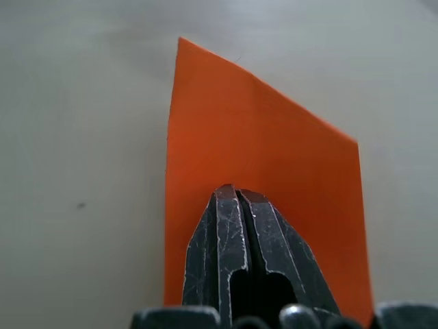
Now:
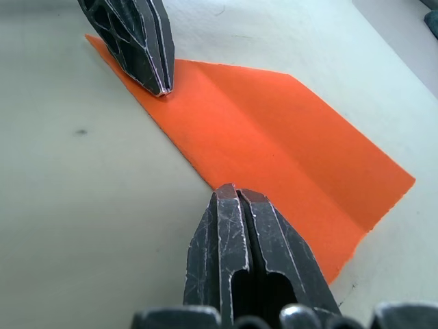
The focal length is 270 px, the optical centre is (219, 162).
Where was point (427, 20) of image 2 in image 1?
out of view
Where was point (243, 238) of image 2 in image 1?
on the gripper
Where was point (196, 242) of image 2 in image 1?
on the gripper
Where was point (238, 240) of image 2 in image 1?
on the gripper
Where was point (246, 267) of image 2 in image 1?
on the gripper
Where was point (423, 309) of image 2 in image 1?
on the gripper
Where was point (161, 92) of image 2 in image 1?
moved
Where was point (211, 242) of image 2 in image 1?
on the gripper
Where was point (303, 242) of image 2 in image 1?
on the gripper
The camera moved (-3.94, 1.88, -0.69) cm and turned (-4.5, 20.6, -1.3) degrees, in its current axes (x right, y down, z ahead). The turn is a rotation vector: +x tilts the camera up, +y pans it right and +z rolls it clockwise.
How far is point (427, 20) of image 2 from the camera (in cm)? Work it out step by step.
Match in image 1: out of view, so can't triangulate
Estimated depth ≈ 39.5 cm
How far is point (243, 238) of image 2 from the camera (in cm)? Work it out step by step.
Match in image 1: it moves with the camera, so can't triangulate
Estimated depth ≈ 6.6 cm
